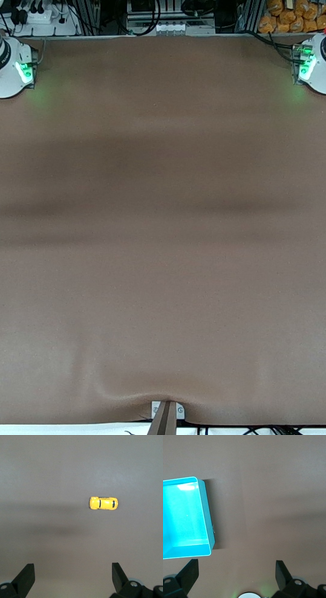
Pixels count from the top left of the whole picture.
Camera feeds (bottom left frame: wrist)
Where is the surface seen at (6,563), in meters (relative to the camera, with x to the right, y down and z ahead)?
(-0.334, 0.207, 0.579)

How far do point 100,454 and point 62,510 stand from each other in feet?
0.823

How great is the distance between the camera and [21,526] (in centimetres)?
54.4

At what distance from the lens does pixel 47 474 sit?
1.637ft

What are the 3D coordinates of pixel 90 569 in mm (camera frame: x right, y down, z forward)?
(37, 230, 561)

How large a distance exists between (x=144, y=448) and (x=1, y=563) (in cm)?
74.1

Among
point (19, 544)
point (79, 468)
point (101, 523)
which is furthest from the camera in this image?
point (19, 544)

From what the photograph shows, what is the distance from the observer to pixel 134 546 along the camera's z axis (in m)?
0.532

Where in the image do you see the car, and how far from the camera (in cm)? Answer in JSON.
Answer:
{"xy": [103, 503], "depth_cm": 46.5}

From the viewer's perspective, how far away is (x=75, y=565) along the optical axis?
1.842ft

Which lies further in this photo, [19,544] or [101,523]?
[19,544]

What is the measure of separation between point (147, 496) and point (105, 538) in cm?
22.6

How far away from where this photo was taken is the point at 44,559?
1.852 ft

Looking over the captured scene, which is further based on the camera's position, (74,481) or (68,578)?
(68,578)

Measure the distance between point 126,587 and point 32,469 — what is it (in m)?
0.513

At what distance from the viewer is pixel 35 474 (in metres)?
0.502

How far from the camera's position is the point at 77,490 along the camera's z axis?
0.504m

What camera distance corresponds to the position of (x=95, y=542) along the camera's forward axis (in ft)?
1.765
